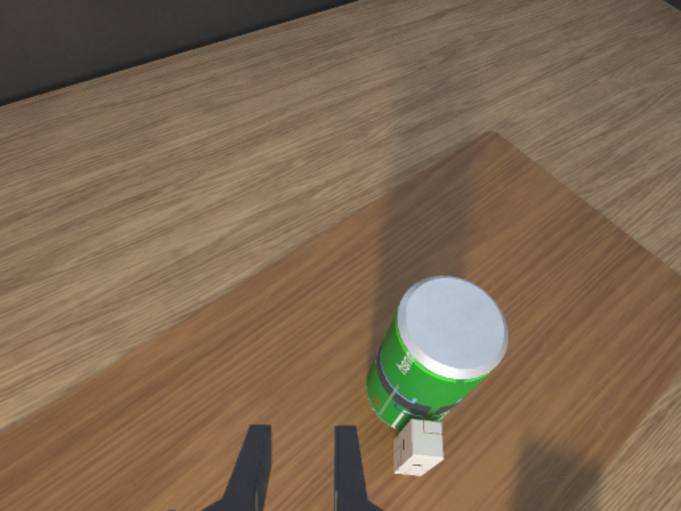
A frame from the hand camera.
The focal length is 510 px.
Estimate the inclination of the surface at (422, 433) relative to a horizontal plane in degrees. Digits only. 0
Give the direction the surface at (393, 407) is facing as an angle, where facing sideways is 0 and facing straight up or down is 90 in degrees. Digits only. 0
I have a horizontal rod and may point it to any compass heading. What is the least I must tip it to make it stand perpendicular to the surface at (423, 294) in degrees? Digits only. 89
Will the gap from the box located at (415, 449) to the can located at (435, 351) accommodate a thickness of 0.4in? No
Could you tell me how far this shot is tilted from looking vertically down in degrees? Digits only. 34
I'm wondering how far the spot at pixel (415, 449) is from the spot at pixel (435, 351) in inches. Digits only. 2.9
